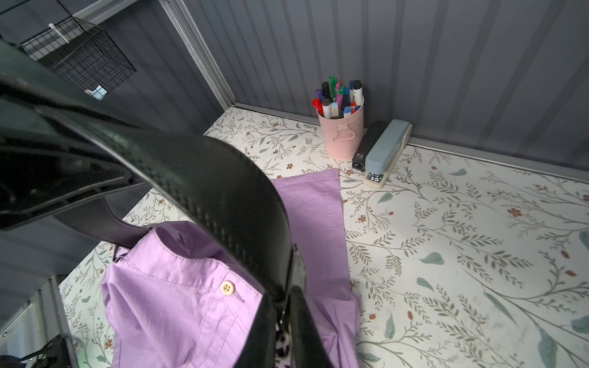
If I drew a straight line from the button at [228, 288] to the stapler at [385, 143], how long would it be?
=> 13.8 inches.
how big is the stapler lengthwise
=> 5.5 inches.
